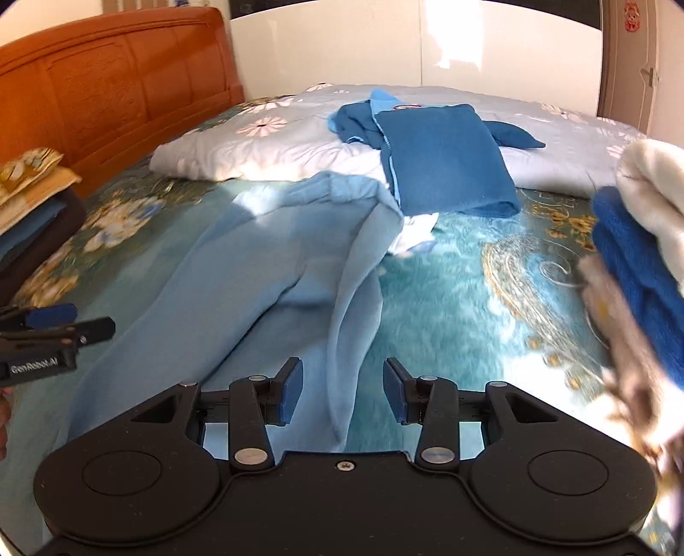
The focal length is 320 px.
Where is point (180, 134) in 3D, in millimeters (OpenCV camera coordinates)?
(-661, -598, 1035)

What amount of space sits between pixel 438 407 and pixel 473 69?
1.78 m

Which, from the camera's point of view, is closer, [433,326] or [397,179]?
[433,326]

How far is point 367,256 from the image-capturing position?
30.5 cm

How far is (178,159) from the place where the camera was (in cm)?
60.1

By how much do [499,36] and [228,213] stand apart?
164.6 centimetres

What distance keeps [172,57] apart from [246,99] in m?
0.67

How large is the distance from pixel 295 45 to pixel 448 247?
5.475ft

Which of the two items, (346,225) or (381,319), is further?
(346,225)

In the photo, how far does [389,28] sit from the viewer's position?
123.3 cm

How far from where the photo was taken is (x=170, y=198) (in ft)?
1.91

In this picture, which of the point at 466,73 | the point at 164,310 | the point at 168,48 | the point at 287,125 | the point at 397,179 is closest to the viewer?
the point at 164,310

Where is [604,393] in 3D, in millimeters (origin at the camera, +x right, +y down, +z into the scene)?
(217, 91, 193)

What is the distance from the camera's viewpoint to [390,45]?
1.30 metres

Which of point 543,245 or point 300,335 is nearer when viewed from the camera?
point 300,335

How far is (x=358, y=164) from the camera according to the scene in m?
0.49

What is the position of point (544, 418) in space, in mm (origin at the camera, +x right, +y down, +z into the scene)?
(52, 35, 67)

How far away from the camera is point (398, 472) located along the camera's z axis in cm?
5.2

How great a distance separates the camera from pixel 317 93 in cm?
104.2

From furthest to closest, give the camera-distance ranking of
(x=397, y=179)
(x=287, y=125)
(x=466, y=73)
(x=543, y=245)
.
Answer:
(x=466, y=73)
(x=287, y=125)
(x=397, y=179)
(x=543, y=245)

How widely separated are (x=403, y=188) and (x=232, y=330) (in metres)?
0.28

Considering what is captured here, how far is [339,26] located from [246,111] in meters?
0.96

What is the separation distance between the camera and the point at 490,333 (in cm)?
26.4
